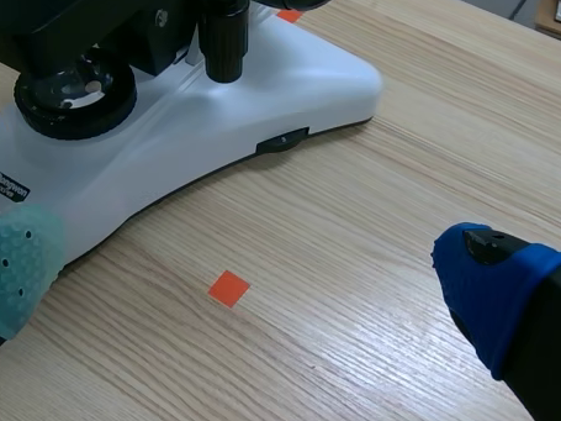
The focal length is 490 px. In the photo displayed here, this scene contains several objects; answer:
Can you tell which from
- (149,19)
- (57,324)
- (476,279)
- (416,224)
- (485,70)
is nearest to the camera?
(476,279)

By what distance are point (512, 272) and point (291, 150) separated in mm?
291

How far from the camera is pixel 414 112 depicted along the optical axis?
40.5 cm

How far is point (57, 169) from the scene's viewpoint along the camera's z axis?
266mm

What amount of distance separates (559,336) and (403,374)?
0.221 metres

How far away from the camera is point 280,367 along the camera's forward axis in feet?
0.922

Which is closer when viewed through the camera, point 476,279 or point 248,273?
point 476,279

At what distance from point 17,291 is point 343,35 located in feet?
1.348

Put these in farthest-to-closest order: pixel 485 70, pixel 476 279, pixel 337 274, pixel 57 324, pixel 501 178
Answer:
1. pixel 485 70
2. pixel 501 178
3. pixel 337 274
4. pixel 57 324
5. pixel 476 279

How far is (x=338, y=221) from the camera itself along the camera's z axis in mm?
340

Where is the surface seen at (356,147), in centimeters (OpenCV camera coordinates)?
(6.0, -4.9, 37.9)

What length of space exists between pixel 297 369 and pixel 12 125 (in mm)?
218

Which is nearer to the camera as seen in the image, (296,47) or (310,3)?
(310,3)

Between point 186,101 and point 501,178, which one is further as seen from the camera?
point 501,178

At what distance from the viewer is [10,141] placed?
276mm

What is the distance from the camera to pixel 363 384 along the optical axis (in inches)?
11.00

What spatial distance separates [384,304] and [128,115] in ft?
0.637

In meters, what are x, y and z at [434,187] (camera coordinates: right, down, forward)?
(0.116, -0.018, 0.364)

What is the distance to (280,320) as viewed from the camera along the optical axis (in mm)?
297

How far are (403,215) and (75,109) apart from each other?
8.83 inches

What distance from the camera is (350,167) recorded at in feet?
1.205

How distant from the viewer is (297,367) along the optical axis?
0.282 meters

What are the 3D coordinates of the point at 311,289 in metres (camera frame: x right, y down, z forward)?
(0.020, 0.051, 0.310)
